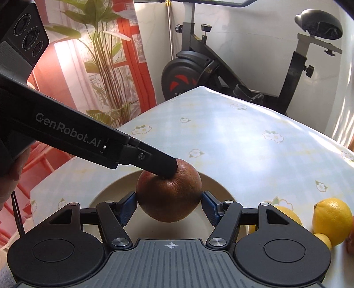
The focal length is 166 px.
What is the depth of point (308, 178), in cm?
19.7
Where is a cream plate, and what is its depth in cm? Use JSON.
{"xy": [106, 193], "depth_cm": 21.4}
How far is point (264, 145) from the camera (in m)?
0.272
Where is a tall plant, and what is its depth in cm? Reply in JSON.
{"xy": [106, 66], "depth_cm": 58.0}
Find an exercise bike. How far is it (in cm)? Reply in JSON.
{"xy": [199, 66], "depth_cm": 79.4}
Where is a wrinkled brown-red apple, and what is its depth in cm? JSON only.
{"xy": [170, 199], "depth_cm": 11.3}
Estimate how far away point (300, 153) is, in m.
0.239
